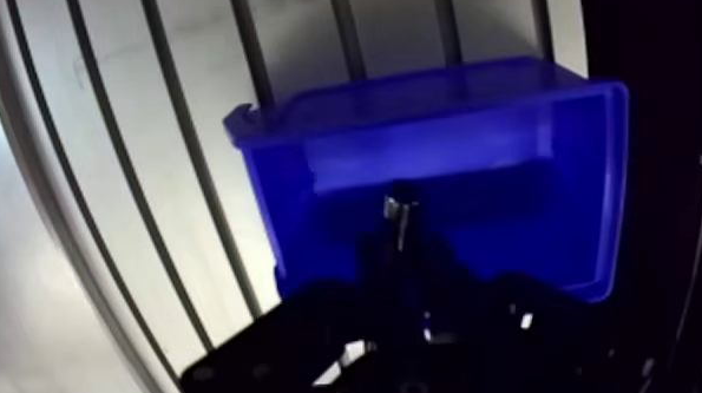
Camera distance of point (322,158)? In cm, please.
Approximately 24.3 cm.
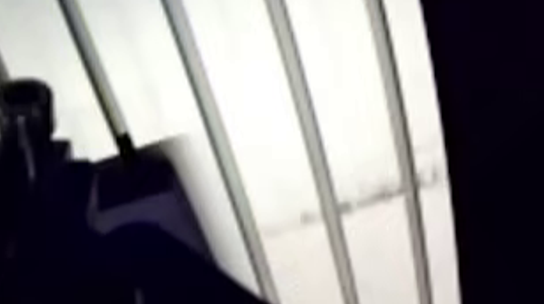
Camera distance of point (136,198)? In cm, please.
Approximately 35.0 cm.
